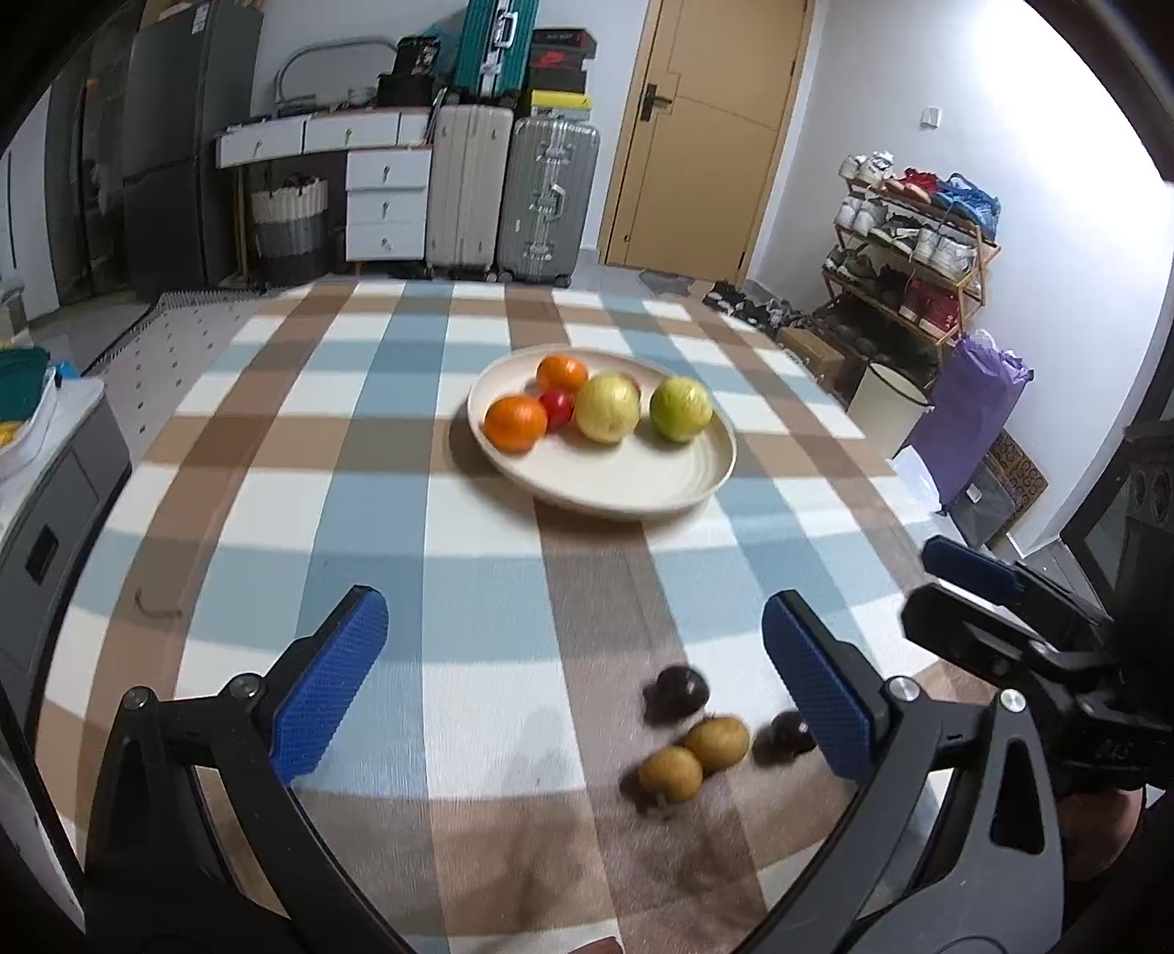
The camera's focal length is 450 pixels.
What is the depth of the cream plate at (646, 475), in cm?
32.0
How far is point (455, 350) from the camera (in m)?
0.41
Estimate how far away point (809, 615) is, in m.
0.09
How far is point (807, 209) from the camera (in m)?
1.95
